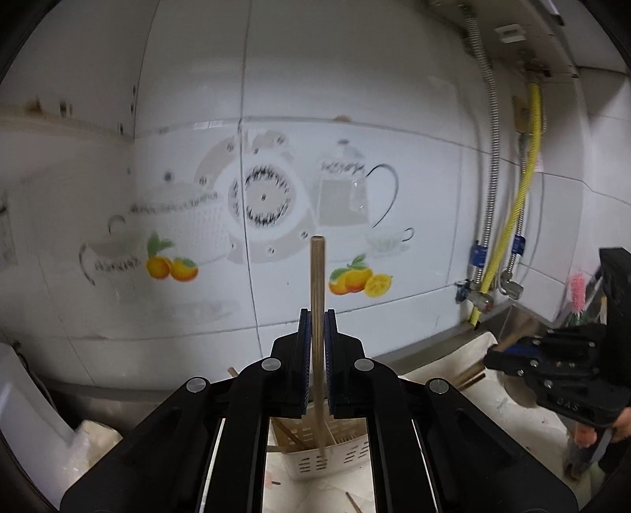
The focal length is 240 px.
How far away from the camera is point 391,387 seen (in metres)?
0.067

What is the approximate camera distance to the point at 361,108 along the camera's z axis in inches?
10.05

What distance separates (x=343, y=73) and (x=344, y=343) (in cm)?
29.2

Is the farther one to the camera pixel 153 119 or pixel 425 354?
pixel 425 354

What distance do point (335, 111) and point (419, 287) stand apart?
0.970 ft

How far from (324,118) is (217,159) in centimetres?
12.8

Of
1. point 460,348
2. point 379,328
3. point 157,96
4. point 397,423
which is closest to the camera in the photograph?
point 397,423

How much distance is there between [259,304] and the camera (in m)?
0.295

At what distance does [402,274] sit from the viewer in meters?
0.354

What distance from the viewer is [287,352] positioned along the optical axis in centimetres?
9.3

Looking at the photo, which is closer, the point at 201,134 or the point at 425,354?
the point at 201,134

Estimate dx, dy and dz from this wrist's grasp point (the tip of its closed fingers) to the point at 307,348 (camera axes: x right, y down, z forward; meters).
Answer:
(-0.004, 0.004, -0.035)

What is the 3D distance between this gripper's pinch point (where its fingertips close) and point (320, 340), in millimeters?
13

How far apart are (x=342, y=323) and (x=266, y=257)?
6.05 inches

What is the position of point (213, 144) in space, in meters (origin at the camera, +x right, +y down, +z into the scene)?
(-0.110, -0.116, 0.219)

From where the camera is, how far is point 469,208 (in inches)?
14.31

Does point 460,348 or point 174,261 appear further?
point 460,348

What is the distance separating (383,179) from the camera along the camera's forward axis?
0.294 metres

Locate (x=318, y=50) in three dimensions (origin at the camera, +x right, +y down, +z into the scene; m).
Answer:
(0.001, -0.245, 0.215)

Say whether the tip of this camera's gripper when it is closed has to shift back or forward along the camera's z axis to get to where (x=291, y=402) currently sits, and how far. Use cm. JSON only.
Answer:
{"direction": "back", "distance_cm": 6.3}

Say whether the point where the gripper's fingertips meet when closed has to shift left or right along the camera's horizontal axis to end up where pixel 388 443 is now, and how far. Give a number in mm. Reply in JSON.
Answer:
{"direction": "right", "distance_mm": 18}

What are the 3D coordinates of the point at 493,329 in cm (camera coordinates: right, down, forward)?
(47.0, 19.9, 50.2)

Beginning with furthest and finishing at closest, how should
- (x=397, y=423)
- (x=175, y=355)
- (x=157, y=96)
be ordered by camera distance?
(x=175, y=355)
(x=157, y=96)
(x=397, y=423)

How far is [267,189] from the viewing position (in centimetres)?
25.4

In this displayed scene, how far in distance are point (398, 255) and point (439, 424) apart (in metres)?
0.304

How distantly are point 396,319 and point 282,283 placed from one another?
0.681ft

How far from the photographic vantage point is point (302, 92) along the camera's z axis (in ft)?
0.753
